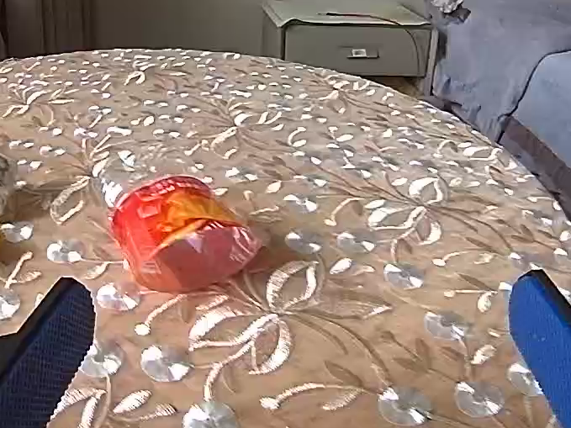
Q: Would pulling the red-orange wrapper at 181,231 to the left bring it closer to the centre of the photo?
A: No.
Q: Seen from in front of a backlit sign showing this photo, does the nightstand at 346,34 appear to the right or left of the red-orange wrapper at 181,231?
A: Right.
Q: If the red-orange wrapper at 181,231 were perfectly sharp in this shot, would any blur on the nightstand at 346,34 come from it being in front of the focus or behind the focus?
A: Behind the focus.
